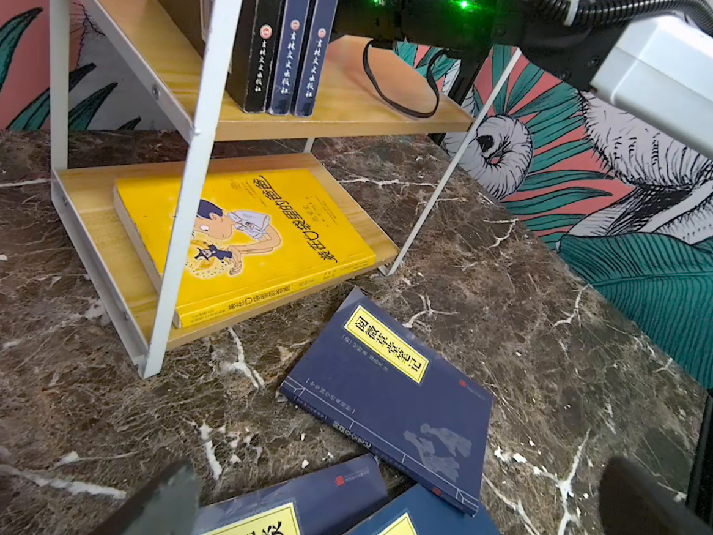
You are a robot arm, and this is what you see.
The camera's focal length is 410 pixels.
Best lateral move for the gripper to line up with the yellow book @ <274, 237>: left.
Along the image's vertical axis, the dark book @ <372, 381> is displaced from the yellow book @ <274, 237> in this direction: down.
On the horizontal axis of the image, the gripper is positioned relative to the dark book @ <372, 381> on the right.
